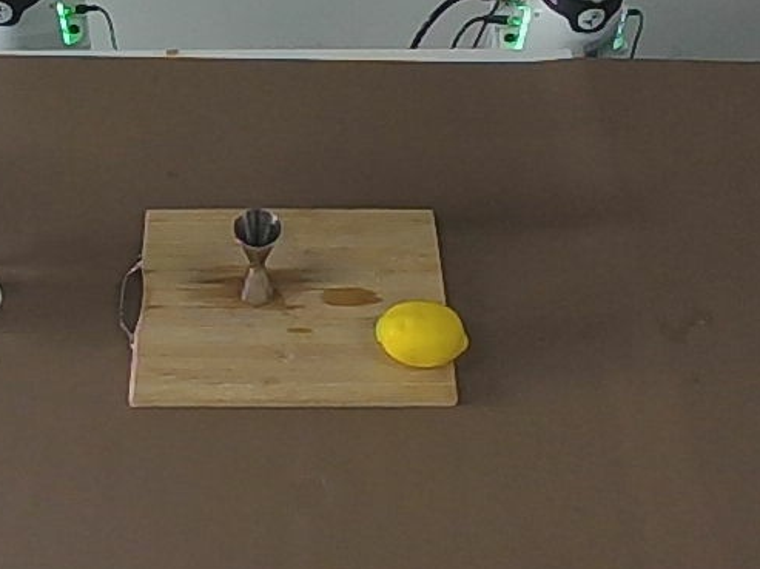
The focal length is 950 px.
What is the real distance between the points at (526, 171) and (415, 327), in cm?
31.6
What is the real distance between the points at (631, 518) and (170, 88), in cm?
73.1
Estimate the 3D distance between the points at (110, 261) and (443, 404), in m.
0.395
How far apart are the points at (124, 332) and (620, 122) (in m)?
0.664
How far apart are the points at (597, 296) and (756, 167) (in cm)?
29.3
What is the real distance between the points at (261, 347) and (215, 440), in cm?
10.6
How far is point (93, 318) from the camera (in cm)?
101.6
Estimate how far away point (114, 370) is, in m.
0.976
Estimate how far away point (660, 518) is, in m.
0.894
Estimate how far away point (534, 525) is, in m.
0.887
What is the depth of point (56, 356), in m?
0.988
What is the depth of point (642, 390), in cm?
96.8
